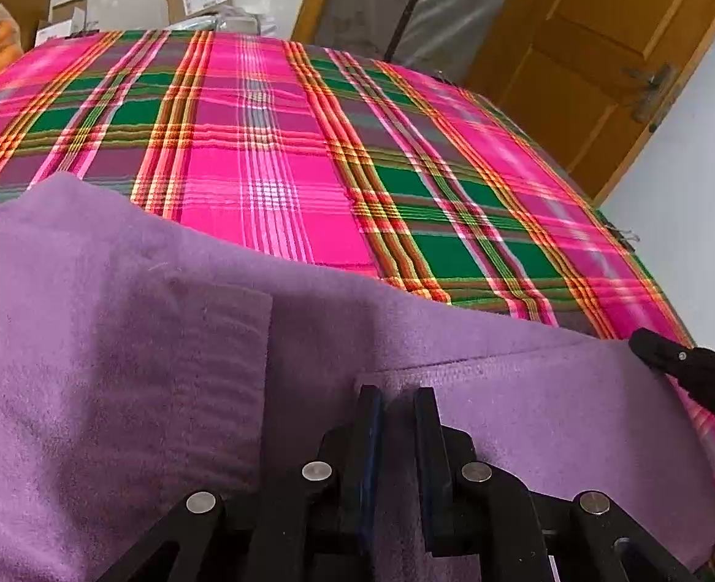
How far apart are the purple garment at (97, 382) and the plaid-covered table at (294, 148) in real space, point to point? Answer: approx 0.200 m
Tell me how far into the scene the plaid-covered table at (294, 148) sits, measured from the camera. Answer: The depth is 0.245 m.
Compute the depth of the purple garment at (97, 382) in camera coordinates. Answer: 0.091 m.
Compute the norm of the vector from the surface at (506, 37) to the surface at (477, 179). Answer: Roughly 1.432 m in a straight line.
